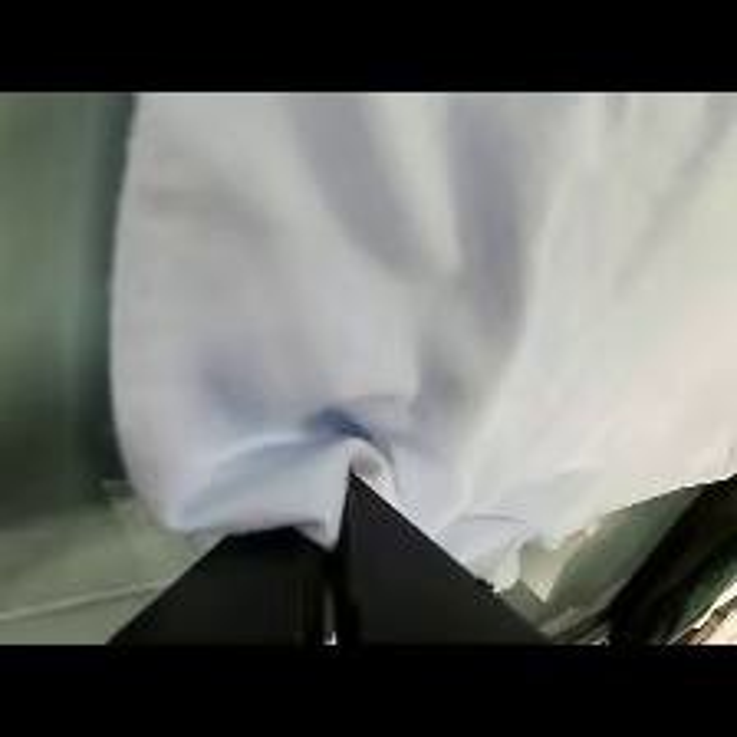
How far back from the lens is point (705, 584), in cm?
76.4 cm
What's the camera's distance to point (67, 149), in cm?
9.6 cm
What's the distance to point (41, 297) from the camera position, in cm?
10.6 cm
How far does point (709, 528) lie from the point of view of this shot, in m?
0.750 m
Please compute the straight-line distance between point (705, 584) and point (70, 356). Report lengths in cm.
78.3 cm
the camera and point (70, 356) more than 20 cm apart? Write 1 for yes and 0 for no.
0
